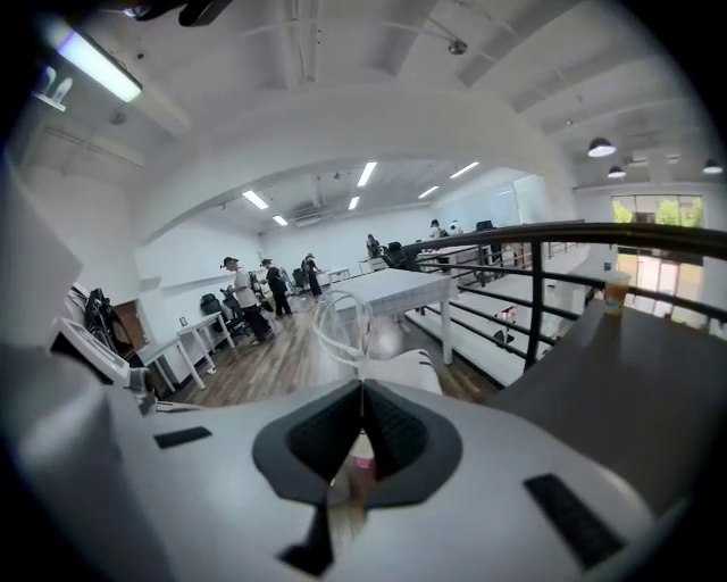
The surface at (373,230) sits 5.71 m from the camera.
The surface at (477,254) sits 2.64 m from the camera.
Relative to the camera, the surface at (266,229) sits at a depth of 5.33 m.
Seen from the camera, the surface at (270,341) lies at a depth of 2.72 m.
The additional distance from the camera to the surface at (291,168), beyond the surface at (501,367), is 0.54 m.
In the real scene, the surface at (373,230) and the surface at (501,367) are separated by 5.52 m, point to point.
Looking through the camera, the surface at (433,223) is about 4.46 m away.
